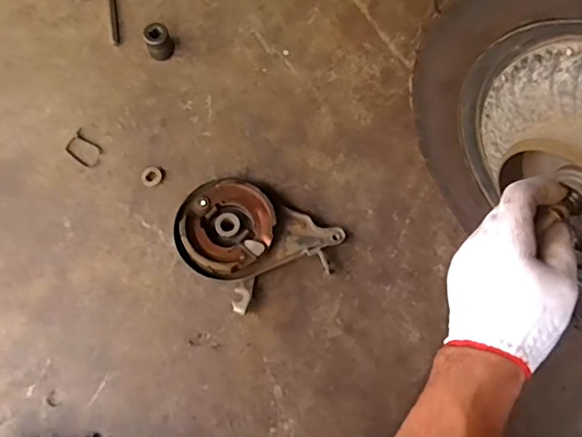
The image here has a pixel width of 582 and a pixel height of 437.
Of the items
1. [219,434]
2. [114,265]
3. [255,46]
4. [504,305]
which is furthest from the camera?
[255,46]

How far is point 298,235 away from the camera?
60.6 cm

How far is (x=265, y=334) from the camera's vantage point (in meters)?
0.578

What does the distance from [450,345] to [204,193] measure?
344mm

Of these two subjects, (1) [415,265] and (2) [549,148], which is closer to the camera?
(2) [549,148]

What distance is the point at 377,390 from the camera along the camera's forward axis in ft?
1.847

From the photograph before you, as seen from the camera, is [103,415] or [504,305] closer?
[504,305]

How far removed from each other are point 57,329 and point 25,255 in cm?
9.7

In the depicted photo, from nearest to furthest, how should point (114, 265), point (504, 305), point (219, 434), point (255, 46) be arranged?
point (504, 305)
point (219, 434)
point (114, 265)
point (255, 46)

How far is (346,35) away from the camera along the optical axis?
0.711 metres

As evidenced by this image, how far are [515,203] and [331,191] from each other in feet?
0.924

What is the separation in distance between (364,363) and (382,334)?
0.039 metres

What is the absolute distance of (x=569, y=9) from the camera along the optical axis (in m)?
0.338

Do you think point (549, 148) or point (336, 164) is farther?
point (336, 164)

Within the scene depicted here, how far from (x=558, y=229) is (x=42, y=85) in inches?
24.57

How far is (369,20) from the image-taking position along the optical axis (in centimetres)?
72.0

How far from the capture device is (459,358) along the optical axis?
347mm

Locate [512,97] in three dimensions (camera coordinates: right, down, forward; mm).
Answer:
(180, -98, 426)

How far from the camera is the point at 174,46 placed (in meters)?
0.698

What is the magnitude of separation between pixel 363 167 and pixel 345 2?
0.251 metres

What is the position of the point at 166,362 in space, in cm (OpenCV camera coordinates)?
(-13.5, 15.7, 56.8)

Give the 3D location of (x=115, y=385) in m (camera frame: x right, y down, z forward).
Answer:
(-0.187, 0.178, 0.558)

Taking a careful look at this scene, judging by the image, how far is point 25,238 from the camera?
611mm
